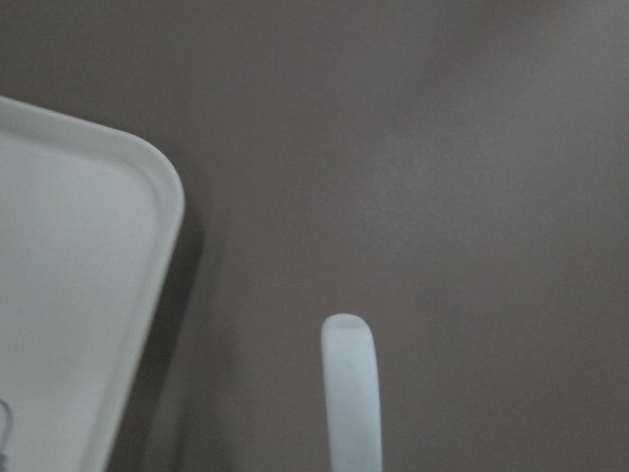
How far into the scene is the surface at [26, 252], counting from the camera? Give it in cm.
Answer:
21.0
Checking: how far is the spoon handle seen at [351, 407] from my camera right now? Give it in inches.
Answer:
6.3
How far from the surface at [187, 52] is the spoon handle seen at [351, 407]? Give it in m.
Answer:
0.199
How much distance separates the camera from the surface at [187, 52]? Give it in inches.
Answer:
10.2
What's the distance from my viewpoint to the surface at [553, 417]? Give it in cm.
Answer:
27.5
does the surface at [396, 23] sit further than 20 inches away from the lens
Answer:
nope
